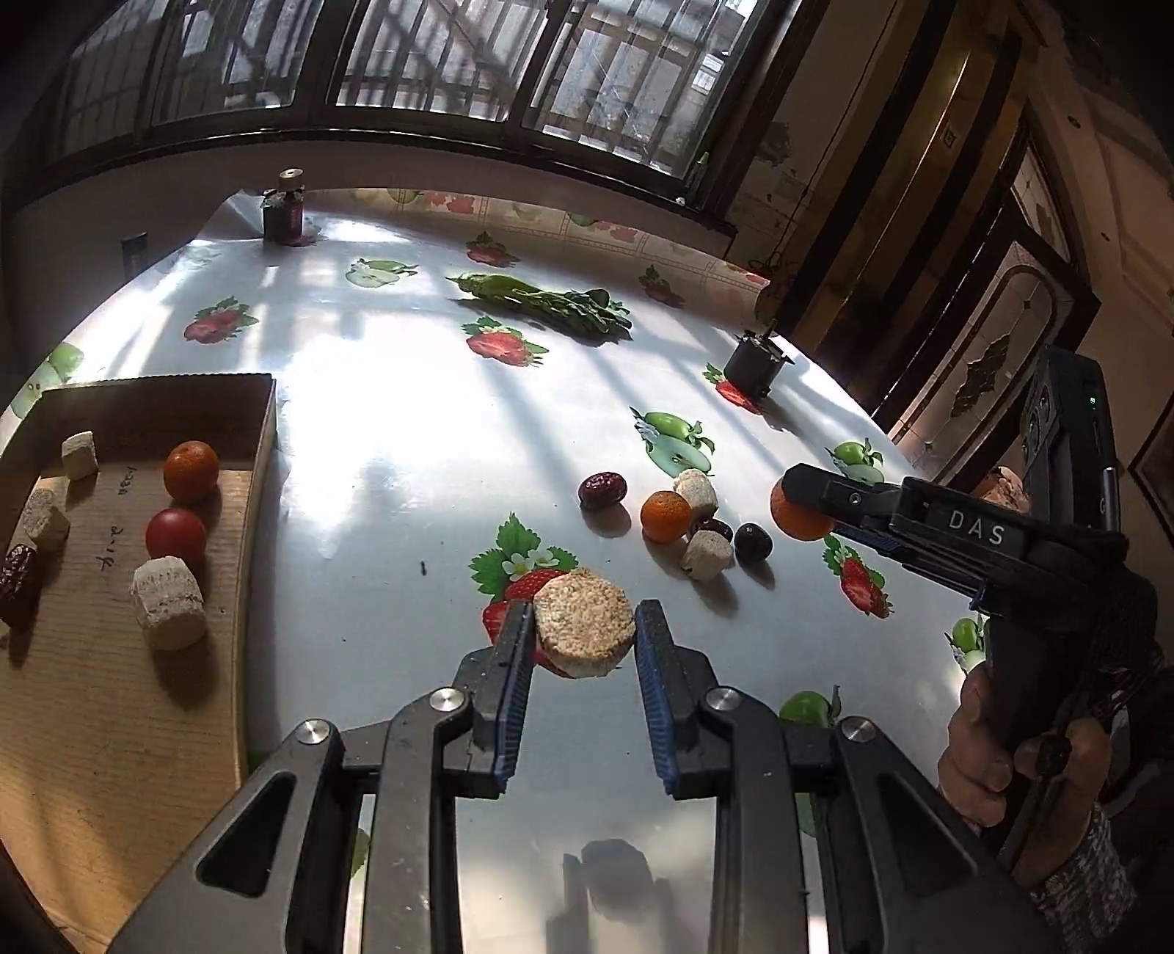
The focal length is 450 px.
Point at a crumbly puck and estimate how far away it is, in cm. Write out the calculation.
Location: (582, 624)
Edges: (536, 628), (633, 616)
Size in the image = sqrt((633 - 536)^2 + (628 - 616)^2) = 98 px
True size: about 2.5 cm
Distance = focal length * true size / size in the image = 450 * 2.5 / 98 = 11.5 cm
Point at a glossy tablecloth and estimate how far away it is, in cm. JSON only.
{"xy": [412, 439], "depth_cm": 26.1}
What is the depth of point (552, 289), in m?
0.520
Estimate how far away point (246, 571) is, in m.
0.149
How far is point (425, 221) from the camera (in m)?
0.525
